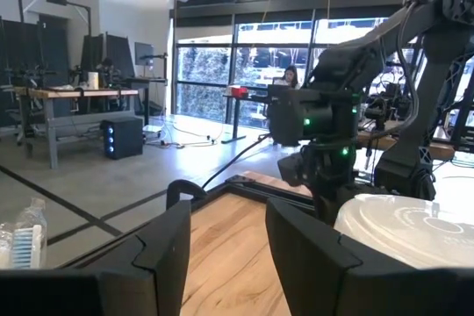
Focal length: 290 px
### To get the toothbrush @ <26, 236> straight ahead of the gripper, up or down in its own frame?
Down

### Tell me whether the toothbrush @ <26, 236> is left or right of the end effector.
Left!

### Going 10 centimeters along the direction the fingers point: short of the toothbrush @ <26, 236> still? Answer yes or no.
no

